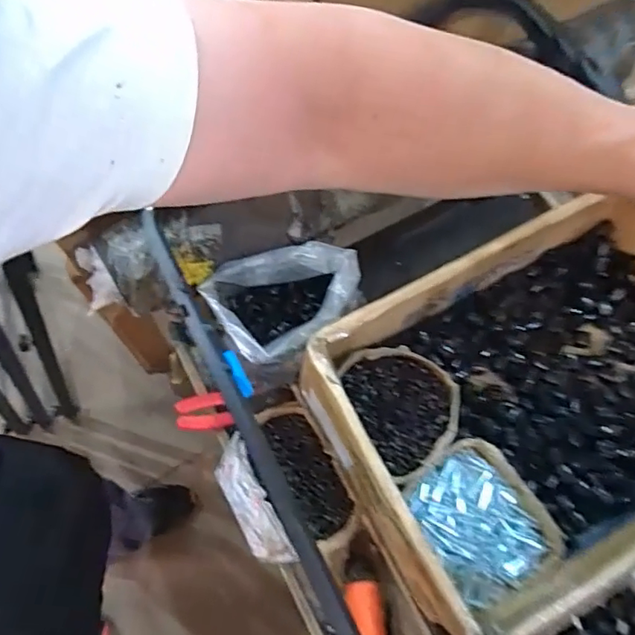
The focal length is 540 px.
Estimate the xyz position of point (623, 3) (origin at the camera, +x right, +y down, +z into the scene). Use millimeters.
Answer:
(441, -456, 797)

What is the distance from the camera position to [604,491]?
27.26 inches

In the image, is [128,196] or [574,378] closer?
[128,196]

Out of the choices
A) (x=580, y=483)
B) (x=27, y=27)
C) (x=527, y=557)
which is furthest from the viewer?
(x=580, y=483)

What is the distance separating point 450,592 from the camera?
0.533m

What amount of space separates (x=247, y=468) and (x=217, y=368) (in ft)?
0.536

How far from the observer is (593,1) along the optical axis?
0.770 meters

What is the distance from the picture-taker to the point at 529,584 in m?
0.628

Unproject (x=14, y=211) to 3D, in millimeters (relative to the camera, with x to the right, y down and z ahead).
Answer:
(-115, -40, 197)

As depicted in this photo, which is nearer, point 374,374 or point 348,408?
point 348,408

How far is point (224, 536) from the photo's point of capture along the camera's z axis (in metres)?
1.296

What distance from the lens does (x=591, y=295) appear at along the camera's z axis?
80.5 centimetres

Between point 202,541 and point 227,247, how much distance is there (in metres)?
0.898

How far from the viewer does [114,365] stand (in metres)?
1.445

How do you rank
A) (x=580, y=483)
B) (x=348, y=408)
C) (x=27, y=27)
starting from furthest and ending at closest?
(x=580, y=483) → (x=348, y=408) → (x=27, y=27)

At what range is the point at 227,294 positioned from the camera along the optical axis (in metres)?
0.733

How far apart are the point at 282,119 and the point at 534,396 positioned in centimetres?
63.5

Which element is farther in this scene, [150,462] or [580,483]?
[150,462]

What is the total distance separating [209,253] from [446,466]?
1.255 feet

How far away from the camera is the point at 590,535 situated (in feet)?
2.226

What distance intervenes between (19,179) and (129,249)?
0.445 m

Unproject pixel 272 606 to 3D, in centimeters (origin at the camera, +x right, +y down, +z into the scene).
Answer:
(-10.2, 64.1, 122.9)

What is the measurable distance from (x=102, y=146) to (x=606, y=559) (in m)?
0.592
